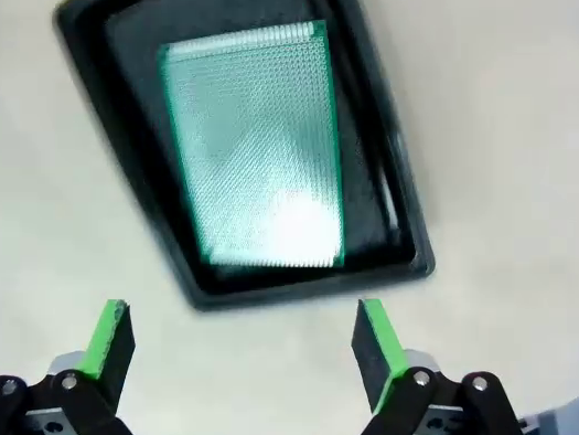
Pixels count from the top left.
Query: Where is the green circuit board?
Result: The green circuit board is in the black tray.
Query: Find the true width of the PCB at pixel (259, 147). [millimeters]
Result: 78
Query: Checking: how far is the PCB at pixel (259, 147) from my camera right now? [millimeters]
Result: 184
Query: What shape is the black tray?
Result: The black tray is roughly rectangular with rounded corners.
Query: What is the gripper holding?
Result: The gripper is not holding anything.
